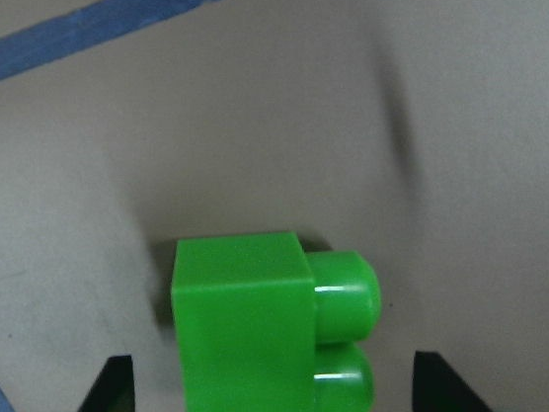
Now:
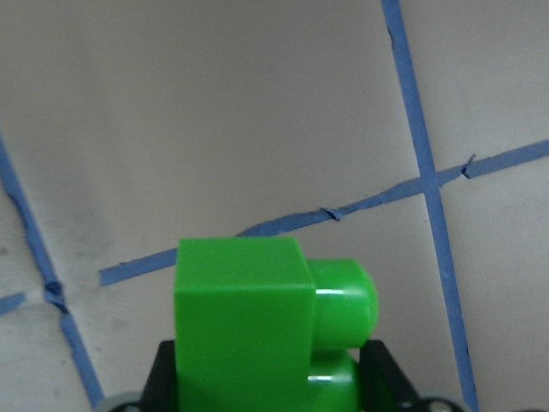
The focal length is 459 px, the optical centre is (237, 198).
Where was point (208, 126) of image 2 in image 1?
out of view
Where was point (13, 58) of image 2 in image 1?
out of view
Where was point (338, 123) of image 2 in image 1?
out of view
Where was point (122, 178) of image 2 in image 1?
out of view
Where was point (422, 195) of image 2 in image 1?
out of view
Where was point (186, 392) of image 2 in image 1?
moved
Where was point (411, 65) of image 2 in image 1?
out of view
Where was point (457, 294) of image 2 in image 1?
out of view
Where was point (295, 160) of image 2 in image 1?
out of view
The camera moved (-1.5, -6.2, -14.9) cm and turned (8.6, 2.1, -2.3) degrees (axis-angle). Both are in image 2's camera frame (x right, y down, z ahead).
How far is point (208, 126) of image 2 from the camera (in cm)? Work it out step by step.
In image 1: out of view, so can't triangulate
Depth ≈ 26.6 cm
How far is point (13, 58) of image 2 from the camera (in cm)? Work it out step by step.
In image 1: out of view, so can't triangulate
Depth ≈ 25.0 cm
